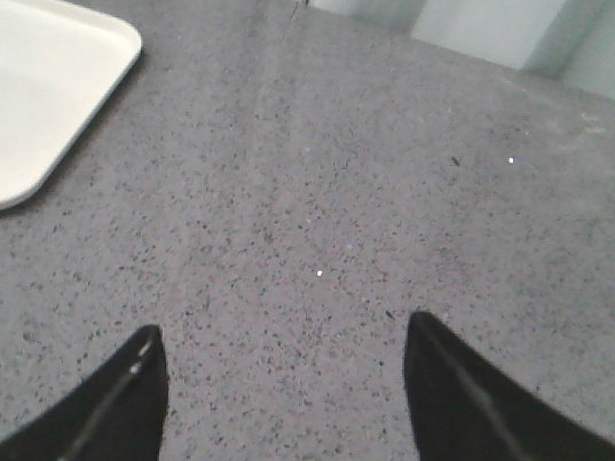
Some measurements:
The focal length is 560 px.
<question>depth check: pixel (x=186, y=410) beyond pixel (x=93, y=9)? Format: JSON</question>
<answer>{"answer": false}</answer>
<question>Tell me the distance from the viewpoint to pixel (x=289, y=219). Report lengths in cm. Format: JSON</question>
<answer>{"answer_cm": 36.4}</answer>
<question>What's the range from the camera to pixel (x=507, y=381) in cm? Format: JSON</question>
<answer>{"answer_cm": 8.9}</answer>
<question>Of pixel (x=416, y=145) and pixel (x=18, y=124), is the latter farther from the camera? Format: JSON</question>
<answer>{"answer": false}</answer>
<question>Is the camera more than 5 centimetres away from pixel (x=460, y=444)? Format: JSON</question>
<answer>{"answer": true}</answer>
